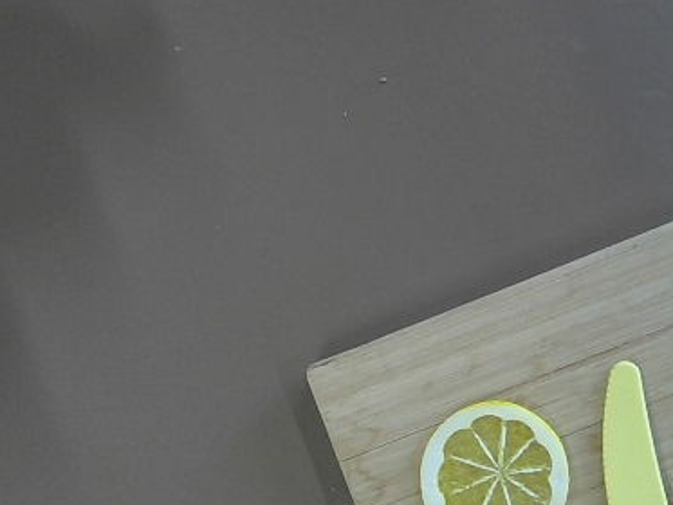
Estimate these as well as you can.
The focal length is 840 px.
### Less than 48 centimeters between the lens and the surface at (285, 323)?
yes

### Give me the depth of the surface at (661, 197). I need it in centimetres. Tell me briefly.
Roughly 33.8 centimeters.

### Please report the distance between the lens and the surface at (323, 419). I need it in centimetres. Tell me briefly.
Depth: 33.3 centimeters.

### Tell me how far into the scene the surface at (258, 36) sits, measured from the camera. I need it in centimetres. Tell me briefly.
37.6 centimeters, roughly.

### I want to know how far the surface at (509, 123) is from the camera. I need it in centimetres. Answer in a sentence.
I'd say 35.3 centimeters.

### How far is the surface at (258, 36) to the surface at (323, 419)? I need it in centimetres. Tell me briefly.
Just about 16.8 centimeters.

